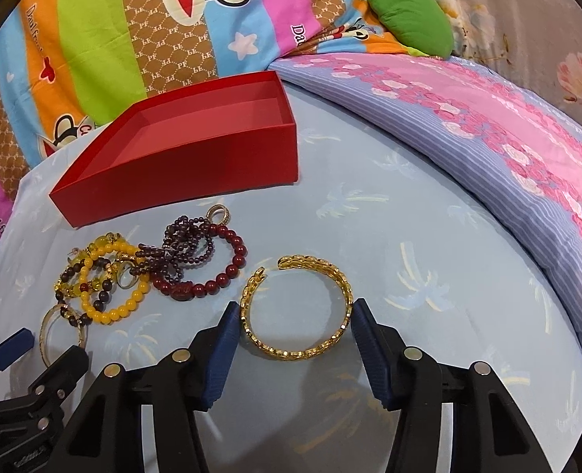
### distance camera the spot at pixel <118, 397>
1.9 in

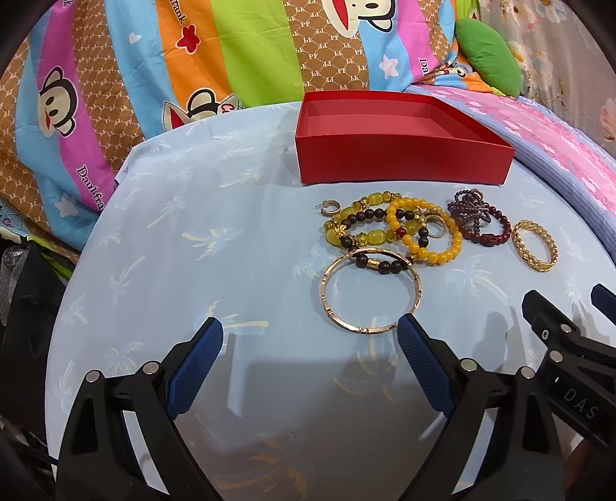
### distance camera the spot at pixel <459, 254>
5.9 in

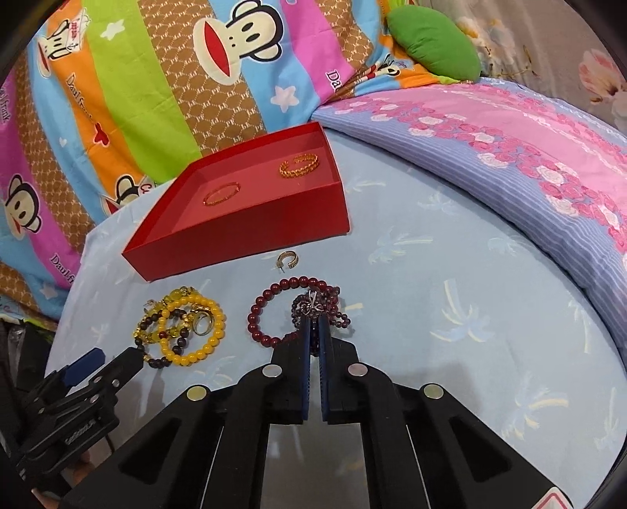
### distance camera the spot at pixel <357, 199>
9.6 in

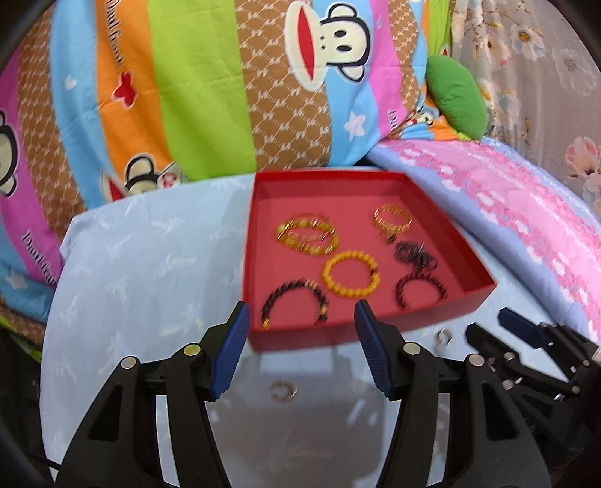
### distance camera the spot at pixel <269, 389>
6.2 in

